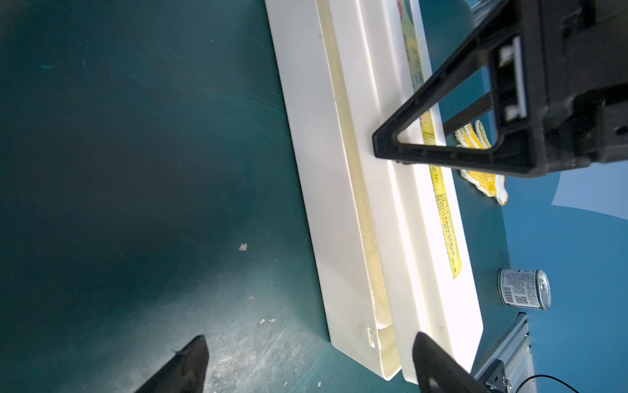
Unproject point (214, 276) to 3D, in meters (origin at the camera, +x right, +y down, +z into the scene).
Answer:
(-0.071, 0.048, 0.163)

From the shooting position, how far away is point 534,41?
0.234 ft

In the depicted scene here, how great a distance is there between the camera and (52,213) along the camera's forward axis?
0.121 metres

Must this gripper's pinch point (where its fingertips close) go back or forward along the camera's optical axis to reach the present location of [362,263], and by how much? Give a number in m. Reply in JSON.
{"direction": "forward", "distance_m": 0.066}

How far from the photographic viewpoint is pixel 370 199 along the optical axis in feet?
0.480

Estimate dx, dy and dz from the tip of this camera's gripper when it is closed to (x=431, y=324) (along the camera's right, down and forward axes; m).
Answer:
(0.075, 0.018, 0.041)

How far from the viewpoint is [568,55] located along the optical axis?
68 mm

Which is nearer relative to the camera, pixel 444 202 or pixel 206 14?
pixel 444 202

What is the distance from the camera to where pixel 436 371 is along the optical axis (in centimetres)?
7.3

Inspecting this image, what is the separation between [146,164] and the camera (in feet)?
0.480

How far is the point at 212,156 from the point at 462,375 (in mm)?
181

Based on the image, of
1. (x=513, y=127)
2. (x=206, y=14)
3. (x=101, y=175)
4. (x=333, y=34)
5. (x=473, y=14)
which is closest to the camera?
(x=513, y=127)

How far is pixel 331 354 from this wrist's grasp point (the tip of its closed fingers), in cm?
14.7

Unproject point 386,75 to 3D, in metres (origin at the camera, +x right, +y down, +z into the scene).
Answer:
(0.046, -0.074, 0.133)

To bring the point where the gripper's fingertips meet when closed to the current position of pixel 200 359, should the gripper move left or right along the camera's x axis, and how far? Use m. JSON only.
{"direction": "left", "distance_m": 0.042}

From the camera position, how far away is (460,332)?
0.137 m

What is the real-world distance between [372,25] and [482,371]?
53.0cm

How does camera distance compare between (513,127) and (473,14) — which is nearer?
(513,127)

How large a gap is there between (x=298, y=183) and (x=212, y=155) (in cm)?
7.8

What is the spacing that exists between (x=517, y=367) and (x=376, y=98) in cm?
64.9

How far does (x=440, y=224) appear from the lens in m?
0.141

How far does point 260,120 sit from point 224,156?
46 millimetres

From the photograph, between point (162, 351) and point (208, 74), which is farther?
point (208, 74)

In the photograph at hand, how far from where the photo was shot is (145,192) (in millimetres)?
145

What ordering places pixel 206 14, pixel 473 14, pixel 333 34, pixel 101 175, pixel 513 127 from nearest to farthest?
pixel 513 127 < pixel 101 175 < pixel 333 34 < pixel 206 14 < pixel 473 14

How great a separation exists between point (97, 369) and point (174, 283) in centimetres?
5.4

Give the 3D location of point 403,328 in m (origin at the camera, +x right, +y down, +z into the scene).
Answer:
(0.062, 0.075, 0.146)
